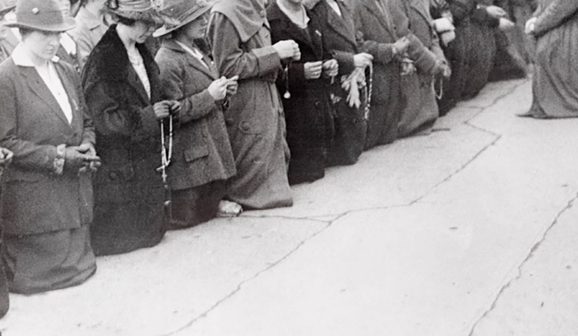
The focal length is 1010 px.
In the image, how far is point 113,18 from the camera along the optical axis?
6612 millimetres

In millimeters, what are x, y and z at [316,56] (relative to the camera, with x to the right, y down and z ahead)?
(218, -901, 8206)

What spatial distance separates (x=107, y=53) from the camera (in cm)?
649

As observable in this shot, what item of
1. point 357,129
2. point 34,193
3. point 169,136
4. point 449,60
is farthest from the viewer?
point 449,60

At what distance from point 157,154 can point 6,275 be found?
4.44 ft

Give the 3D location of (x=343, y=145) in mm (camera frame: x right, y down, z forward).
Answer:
(479, -201, 8941)

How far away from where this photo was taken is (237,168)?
25.5 feet

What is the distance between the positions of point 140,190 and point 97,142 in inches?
17.8

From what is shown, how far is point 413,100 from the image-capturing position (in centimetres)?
1000

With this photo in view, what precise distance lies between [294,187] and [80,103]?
8.47 ft

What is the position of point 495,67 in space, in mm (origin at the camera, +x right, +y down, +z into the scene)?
(2580, -1273, 12898)

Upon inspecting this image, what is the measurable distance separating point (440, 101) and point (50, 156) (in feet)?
19.5

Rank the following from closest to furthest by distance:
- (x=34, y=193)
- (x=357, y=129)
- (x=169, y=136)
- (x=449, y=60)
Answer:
(x=34, y=193) → (x=169, y=136) → (x=357, y=129) → (x=449, y=60)

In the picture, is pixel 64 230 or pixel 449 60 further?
pixel 449 60

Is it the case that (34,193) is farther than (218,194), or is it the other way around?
(218,194)

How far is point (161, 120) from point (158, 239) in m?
0.82

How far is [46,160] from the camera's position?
588 centimetres

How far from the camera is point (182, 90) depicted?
709 centimetres

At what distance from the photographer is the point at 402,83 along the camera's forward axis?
989cm

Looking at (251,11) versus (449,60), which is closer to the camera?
(251,11)

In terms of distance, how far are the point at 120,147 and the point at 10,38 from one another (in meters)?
1.95

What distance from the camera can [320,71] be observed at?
817 centimetres

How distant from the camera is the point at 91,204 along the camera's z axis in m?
6.29
